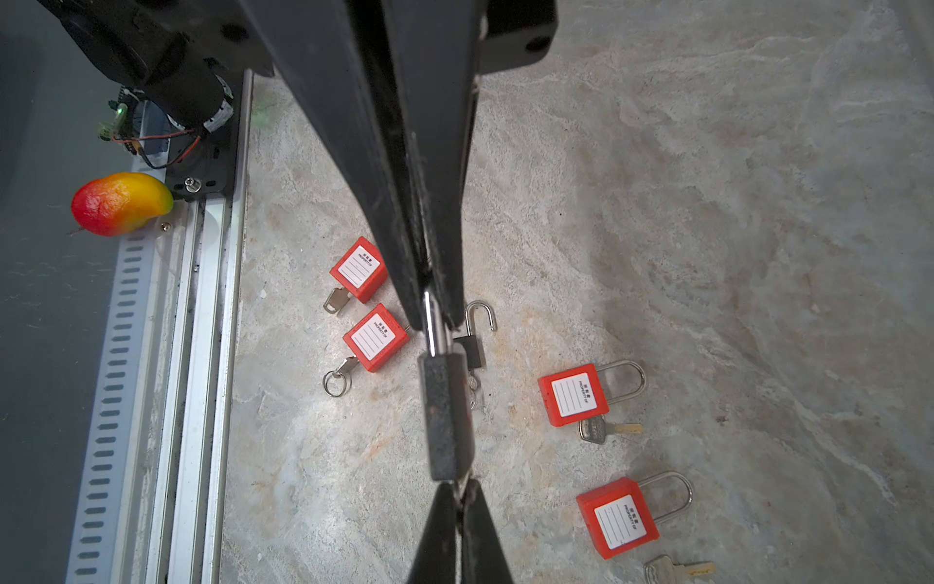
the white label located at <618, 516> breadth - 1.2 inches.
the key located at <595, 428> camera distance - 11.0 inches.
